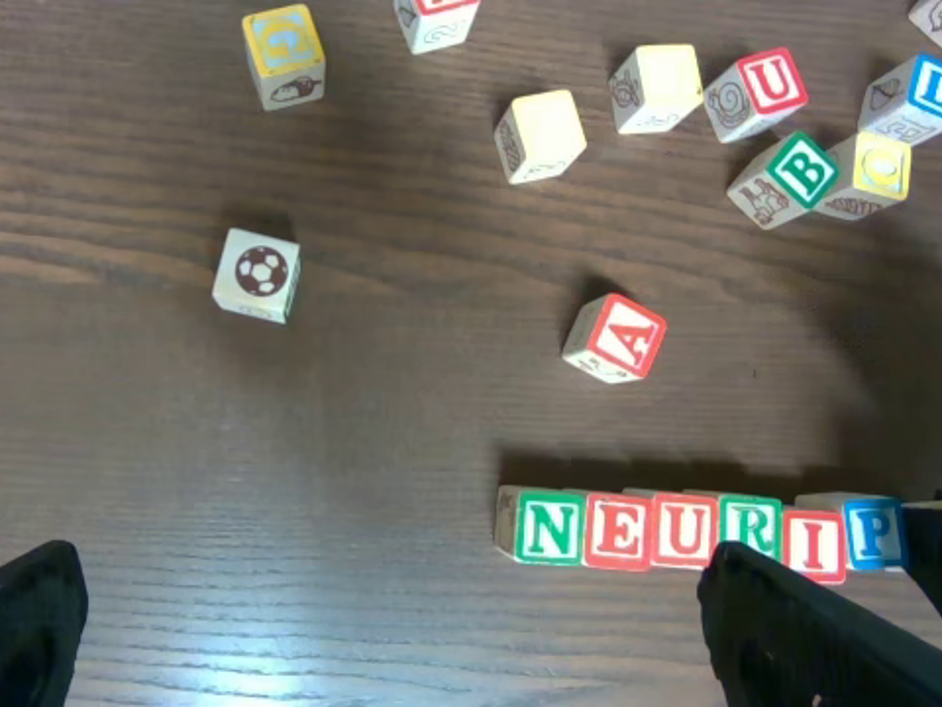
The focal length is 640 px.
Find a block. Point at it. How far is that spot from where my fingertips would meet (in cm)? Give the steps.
Where the fingertips would meet: pixel (381, 580), depth ≈ 9.5 cm
Block: pixel (279, 32), depth ≈ 27.8 cm
Forward = object depth - fingertip depth = 27.8 - 9.5 = 18.3 cm
Right of the fingertips ≈ -4.6 cm
Down from the fingertips ≈ -17.5 cm
Total distance = sqrt(forward^2 + right^2 + down^2) = sqrt(18.3^2 + (-4.6)^2 + (-17.5)^2) = 25.7 cm
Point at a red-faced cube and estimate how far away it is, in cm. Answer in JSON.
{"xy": [811, 527], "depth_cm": 27.7}
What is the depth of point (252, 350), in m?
0.289
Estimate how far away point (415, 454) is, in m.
0.292
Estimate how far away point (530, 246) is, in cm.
31.2
